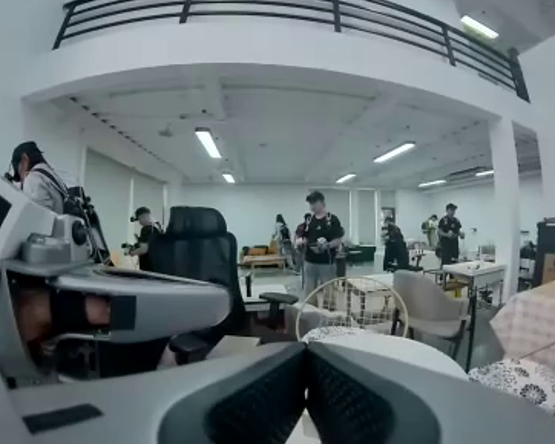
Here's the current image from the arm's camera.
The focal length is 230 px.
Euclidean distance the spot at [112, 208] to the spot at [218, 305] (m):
4.75
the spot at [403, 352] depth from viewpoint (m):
0.54
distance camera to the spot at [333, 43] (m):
1.73
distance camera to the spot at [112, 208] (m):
3.85
